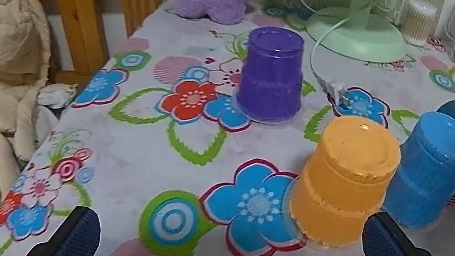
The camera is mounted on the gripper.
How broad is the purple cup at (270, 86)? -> 0.058 m
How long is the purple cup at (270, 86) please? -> 0.093 m
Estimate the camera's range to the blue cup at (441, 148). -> 0.177 m
